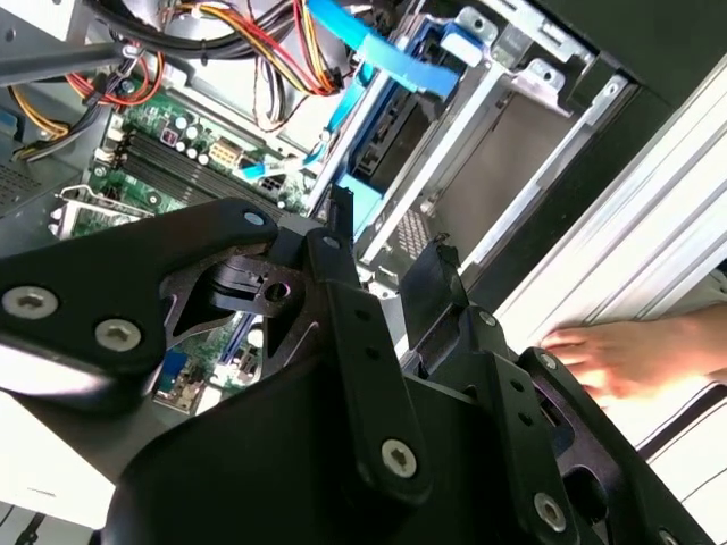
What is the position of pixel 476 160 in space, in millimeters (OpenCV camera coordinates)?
(85, -81, 334)

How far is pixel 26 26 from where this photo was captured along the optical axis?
0.202 metres

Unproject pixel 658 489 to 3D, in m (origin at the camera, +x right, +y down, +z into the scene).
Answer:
(0.059, 0.043, 0.088)

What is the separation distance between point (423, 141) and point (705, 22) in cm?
10.9

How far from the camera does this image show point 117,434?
0.208 ft

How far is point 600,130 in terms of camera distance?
0.587 ft

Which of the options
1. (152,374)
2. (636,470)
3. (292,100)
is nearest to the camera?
(152,374)

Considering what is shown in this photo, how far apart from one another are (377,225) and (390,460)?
0.168 m

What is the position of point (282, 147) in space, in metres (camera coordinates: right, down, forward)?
(-0.061, -0.094, 0.345)

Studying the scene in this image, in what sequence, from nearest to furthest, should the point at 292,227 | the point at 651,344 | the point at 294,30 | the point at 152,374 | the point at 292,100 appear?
the point at 152,374 → the point at 292,227 → the point at 294,30 → the point at 292,100 → the point at 651,344

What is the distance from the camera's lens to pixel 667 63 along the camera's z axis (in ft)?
0.540

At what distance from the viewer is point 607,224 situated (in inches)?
15.16

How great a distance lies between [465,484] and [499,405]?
0.060 feet

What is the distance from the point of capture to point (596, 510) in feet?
0.299

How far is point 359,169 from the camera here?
0.676 feet

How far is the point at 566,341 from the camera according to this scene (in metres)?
0.426

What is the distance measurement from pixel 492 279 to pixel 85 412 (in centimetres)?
17.9

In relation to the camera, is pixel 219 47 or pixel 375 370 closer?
pixel 375 370

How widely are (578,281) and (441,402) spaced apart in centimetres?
37.7

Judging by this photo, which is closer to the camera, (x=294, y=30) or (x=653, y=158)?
(x=294, y=30)

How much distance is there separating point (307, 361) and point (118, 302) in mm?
33

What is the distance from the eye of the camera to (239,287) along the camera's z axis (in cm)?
10.5

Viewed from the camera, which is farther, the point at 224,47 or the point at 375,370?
the point at 224,47
